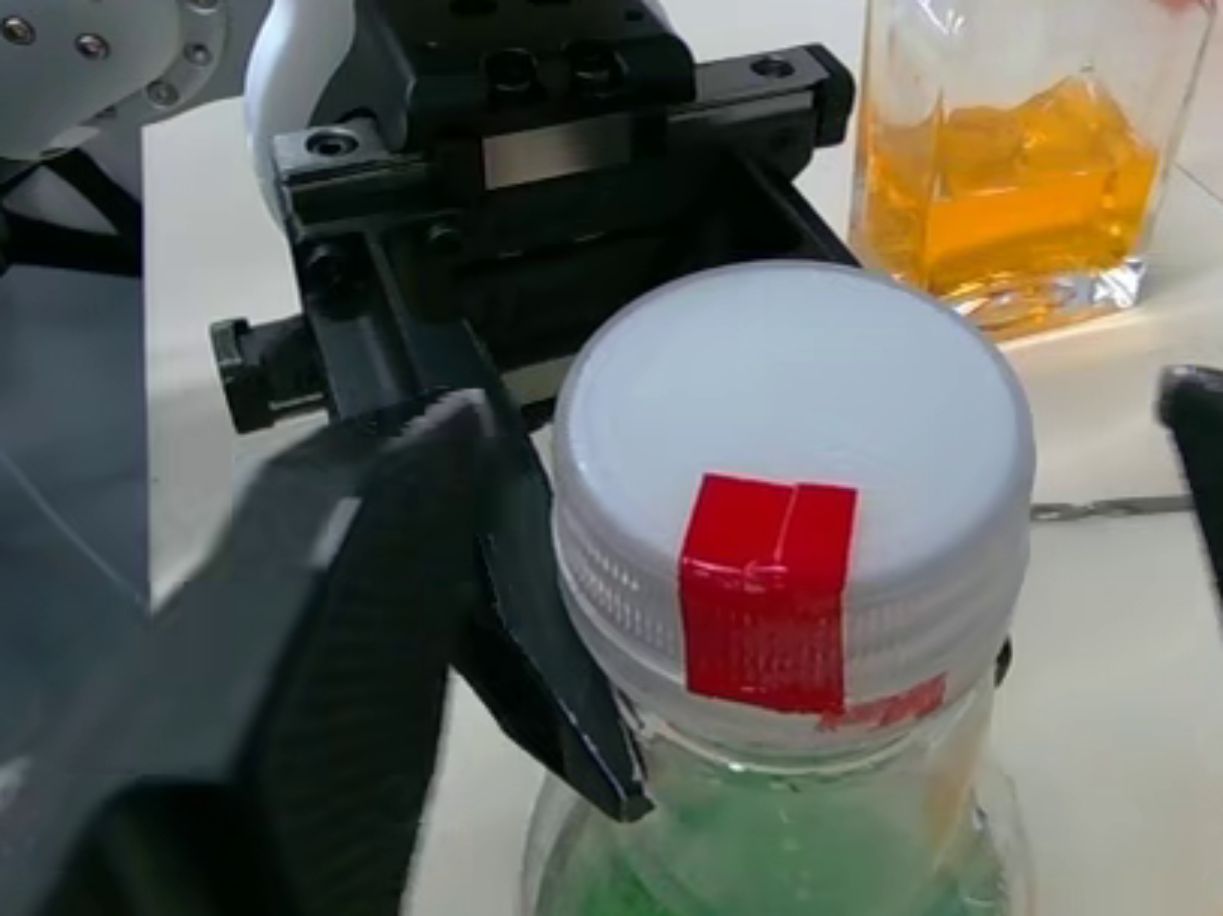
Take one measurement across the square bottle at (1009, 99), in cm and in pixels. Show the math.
True size: about 9.9 cm
Endpoints: (862, 58), (1175, 146)
Apparent size = sqrt((1175 - 862)^2 + (146 - 58)^2) = 325 px
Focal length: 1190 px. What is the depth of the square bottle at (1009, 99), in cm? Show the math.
Distance from the camera = focal length * true size / apparent size = 1190 * 9.9 / 325 = 36.2 cm
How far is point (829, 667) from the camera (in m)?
0.076
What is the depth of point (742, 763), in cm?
8.7
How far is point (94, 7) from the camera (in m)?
0.207
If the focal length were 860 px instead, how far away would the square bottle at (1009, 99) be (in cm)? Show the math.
Distance from the camera = focal length * true size / apparent size = 860 * 9.9 / 325 = 26.2 cm
